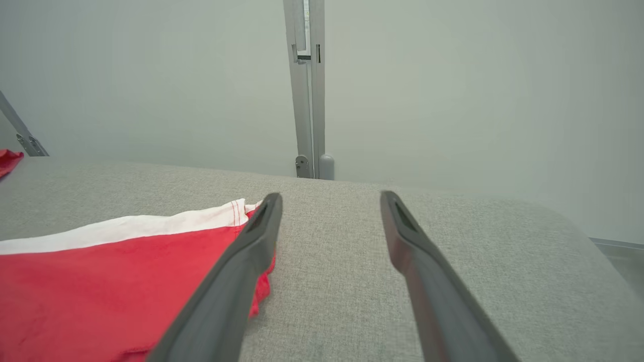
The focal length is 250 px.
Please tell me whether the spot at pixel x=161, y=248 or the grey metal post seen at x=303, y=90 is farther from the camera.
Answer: grey metal post seen at x=303, y=90
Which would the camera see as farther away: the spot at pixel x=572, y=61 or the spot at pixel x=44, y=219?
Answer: spot at pixel x=572, y=61
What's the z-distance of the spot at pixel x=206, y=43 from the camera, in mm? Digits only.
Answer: 537
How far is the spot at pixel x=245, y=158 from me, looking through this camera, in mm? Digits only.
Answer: 713
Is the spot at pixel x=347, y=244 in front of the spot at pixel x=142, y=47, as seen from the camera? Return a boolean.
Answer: True
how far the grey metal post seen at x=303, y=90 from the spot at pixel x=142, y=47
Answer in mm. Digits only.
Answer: 397
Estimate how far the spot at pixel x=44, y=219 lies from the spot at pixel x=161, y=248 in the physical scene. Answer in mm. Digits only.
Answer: 202
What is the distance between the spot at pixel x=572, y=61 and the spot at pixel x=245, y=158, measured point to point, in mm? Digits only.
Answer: 758
